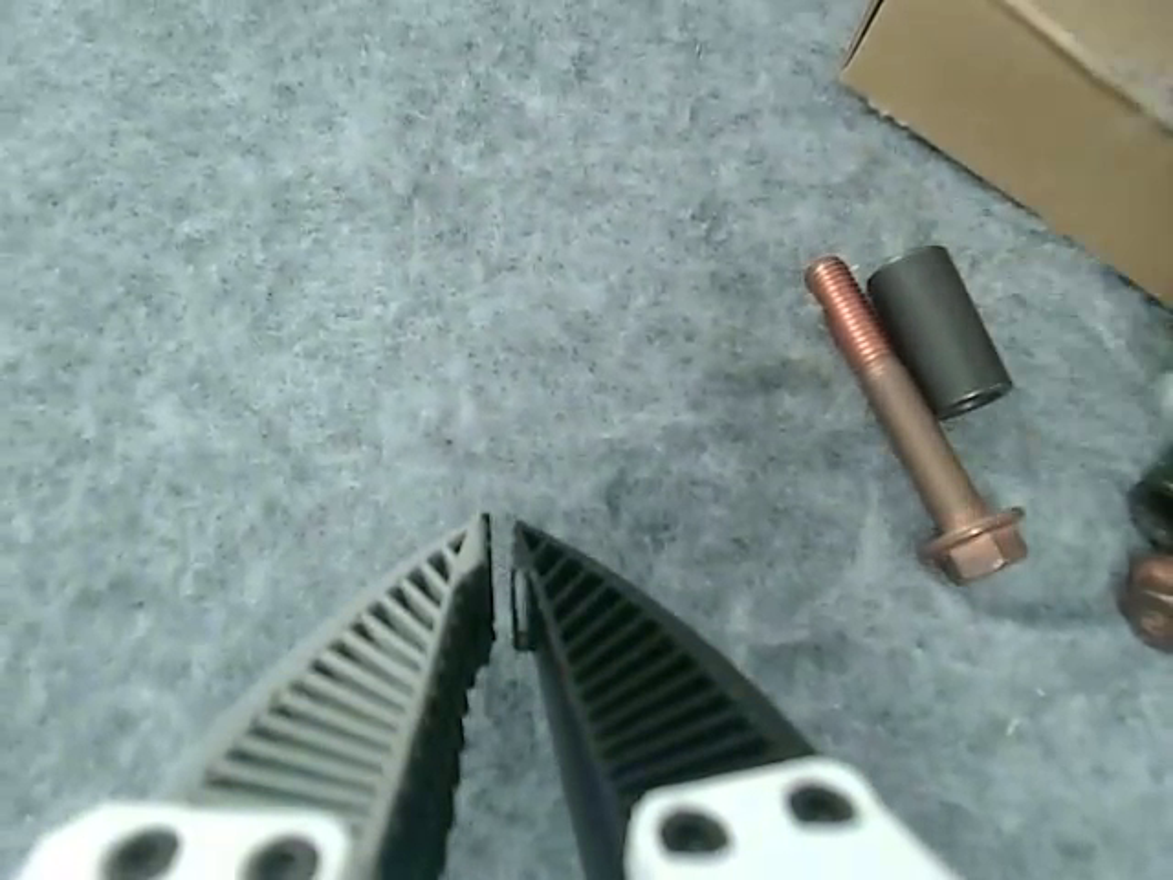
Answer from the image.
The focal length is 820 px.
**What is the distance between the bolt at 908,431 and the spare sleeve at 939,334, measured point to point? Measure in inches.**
Around 0.8 inches.

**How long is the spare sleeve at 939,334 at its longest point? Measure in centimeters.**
3.6 centimeters.

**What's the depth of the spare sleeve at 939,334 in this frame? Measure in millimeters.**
173 millimeters or so.

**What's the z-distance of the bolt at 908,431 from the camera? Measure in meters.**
The depth is 0.171 meters.

